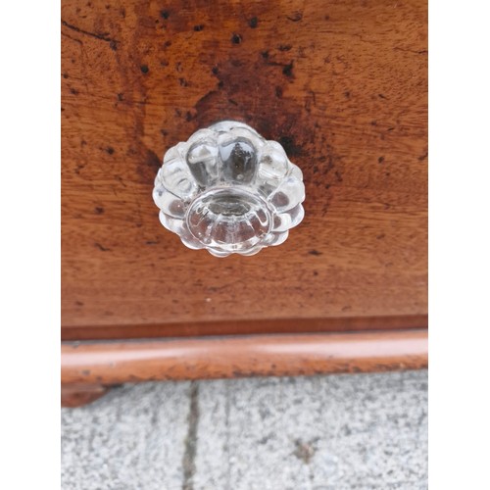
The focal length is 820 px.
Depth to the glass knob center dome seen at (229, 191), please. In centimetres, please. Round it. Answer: Looks like 27 cm.
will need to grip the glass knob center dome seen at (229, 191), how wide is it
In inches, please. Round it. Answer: 2 in wide.
